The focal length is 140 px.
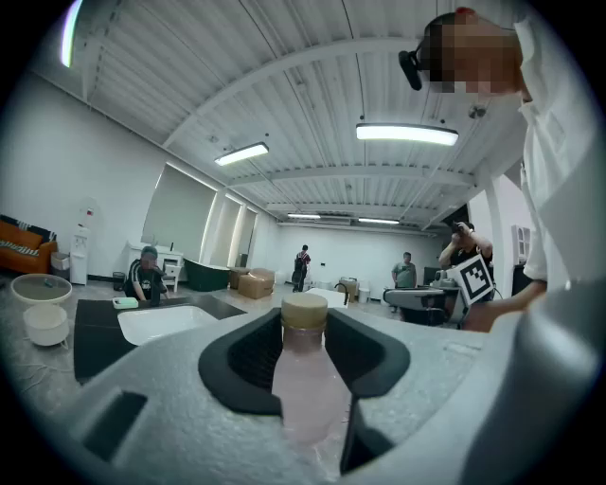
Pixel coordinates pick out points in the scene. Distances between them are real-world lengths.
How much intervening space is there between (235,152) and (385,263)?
5.407 m

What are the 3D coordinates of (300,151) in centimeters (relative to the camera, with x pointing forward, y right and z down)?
(226.4, -4.0, -153.0)

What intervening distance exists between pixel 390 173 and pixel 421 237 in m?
3.735

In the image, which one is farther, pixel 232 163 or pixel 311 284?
pixel 311 284

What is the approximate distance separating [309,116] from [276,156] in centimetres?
111.8

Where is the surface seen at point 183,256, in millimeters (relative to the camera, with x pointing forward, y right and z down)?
(2909, -2945, 430)

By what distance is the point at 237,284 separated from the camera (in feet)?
11.857

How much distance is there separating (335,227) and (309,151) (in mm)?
3352

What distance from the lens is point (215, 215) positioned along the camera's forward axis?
3578 mm

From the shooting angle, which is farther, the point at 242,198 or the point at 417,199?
the point at 242,198

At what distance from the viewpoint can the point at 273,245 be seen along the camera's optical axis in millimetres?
6082

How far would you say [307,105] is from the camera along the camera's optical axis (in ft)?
4.527

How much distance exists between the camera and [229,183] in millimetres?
3552

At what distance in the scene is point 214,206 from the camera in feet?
11.682

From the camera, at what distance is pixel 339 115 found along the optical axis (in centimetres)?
144.8

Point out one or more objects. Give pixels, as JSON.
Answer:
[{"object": "pink bottle", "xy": [306, 380]}]

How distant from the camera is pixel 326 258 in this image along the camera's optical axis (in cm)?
547.4

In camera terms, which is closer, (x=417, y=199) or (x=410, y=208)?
(x=417, y=199)
